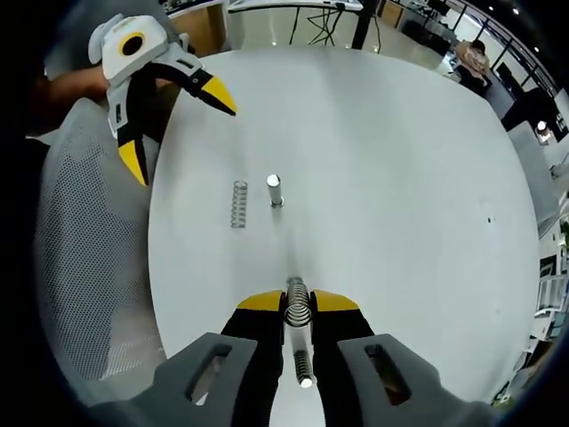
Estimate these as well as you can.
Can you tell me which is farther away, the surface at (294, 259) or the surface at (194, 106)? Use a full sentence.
Out of the surface at (294, 259) and the surface at (194, 106), the one further from the camera is the surface at (194, 106).
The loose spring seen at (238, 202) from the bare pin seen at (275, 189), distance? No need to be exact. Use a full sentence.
Taking depth into account, the loose spring seen at (238, 202) and the bare pin seen at (275, 189) are 6 cm apart.
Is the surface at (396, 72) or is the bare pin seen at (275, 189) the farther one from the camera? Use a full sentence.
Of the surface at (396, 72) and the bare pin seen at (275, 189), the more remote from the camera is the surface at (396, 72).
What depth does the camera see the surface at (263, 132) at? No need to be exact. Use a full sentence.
Relative to the camera, the surface at (263, 132) sits at a depth of 24 cm.
